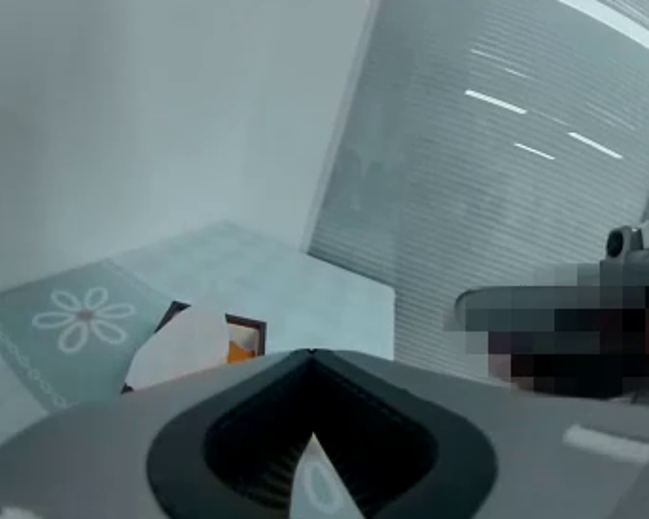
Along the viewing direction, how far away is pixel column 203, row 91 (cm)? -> Close to 59.1 centimeters.
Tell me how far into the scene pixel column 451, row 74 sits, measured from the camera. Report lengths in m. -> Its depth is about 0.701 meters.
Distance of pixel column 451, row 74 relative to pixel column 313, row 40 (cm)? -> Looks like 44.1 centimeters.
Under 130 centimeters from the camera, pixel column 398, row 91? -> Yes
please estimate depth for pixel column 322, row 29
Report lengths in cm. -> About 71.4 centimeters.
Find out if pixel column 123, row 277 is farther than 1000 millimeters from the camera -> No
